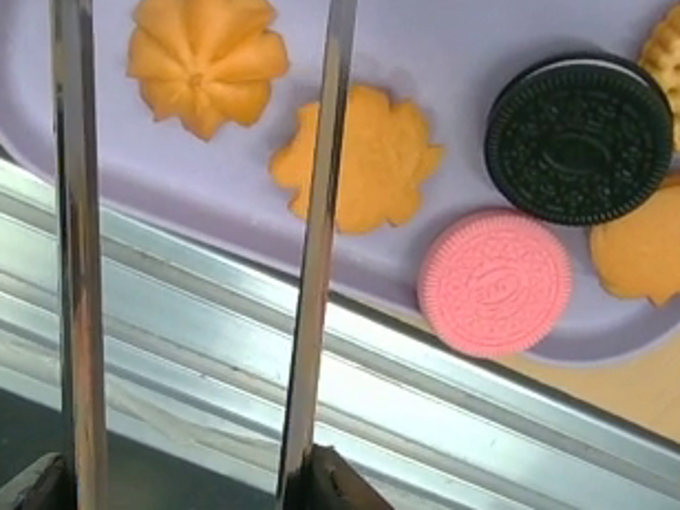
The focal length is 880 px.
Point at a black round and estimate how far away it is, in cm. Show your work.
Position in the image: (581, 124)
Edges: (486, 139), (672, 139)
Apparent size = 672 − 486 = 186 px
Actual size ≈ 4.5 cm
Distance from the camera = focal length × actual size / apparent size = 880 × 4.5 / 186 = 21.3 cm
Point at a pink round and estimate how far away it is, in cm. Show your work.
Position in the image: (497, 274)
Edges: (441, 337), (549, 230)
Apparent size = √((549 − 441)² + (337 − 230)²) = 152 px
Actual size ≈ 4.3 cm
Distance from the camera = focal length × actual size / apparent size = 880 × 4.3 / 152 = 24.9 cm
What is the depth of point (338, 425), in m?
0.32
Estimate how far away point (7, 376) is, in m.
0.32
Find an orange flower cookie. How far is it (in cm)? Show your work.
Position in the image: (204, 47)
Edges: (135, 78), (273, 32)
Apparent size = √((273 − 135)² + (78 − 32)²) = 145 px
Actual size ≈ 4.0 cm
Distance from the camera = focal length × actual size / apparent size = 880 × 4.0 / 145 = 24.3 cm
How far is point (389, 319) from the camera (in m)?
0.29
